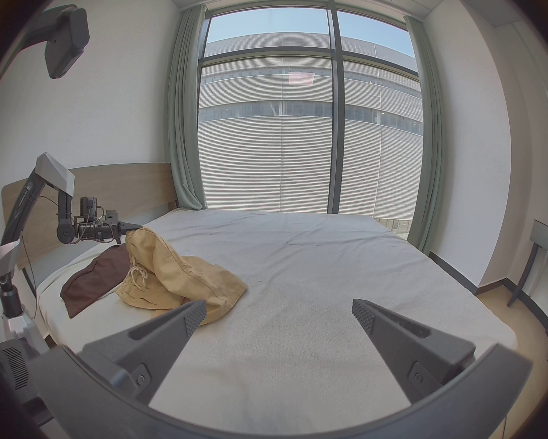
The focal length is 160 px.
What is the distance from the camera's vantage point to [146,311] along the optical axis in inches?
13.78

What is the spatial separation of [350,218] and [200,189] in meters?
1.431

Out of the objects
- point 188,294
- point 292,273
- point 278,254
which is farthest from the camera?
point 278,254

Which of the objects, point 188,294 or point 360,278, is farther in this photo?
point 360,278

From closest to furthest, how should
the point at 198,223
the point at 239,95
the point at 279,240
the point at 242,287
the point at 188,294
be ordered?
the point at 188,294 < the point at 242,287 < the point at 279,240 < the point at 198,223 < the point at 239,95

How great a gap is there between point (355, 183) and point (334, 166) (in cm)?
26.5

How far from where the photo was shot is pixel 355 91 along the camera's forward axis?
3.699ft

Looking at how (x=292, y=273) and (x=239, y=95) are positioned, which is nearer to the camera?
(x=292, y=273)

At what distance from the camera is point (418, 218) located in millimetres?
1217

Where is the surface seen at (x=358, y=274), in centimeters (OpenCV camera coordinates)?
(32.7, 21.1, 54.2)

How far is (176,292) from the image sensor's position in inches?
14.32

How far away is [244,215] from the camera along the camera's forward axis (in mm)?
1326

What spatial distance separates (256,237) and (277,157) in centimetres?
90.2

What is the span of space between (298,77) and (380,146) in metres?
1.037

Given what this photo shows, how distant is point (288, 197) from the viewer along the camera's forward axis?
1548 millimetres

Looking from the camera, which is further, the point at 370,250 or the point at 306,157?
the point at 306,157

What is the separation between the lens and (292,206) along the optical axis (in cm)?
156.9

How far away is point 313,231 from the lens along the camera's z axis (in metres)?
0.981

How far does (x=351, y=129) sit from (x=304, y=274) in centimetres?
135.8

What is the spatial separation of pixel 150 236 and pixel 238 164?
1.206 meters

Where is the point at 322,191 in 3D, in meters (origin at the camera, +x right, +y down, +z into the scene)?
(0.483, -0.276, 1.516)

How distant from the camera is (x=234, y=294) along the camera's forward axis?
0.444m

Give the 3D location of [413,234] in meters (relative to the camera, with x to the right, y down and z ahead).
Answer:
(1.420, 0.151, 1.274)
